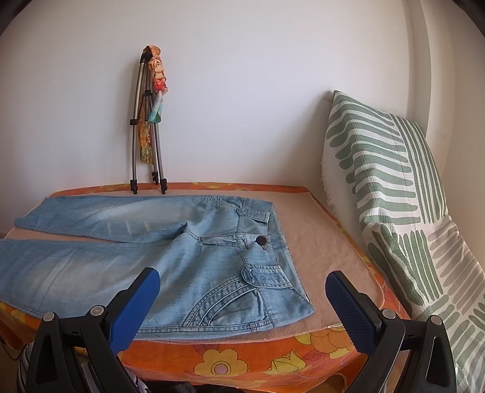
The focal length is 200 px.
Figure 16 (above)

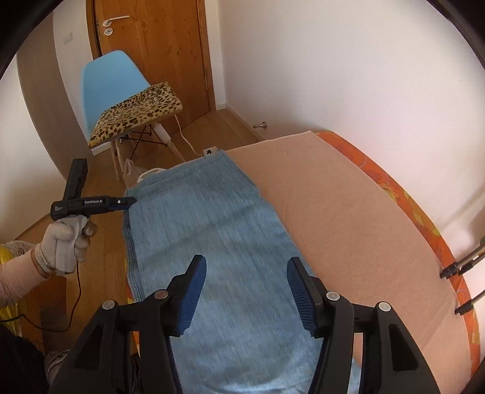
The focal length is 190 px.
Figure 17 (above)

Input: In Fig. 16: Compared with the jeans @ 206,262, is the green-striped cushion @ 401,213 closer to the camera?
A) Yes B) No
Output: B)
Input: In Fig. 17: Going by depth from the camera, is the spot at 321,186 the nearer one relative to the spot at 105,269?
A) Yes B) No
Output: A)
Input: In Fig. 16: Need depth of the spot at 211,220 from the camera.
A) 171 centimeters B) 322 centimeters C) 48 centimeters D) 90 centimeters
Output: C)
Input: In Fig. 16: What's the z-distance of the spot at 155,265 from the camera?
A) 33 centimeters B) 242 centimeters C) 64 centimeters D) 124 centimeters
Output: A)
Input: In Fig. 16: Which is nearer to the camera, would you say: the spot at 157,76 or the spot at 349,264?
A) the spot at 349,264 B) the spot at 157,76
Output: A)
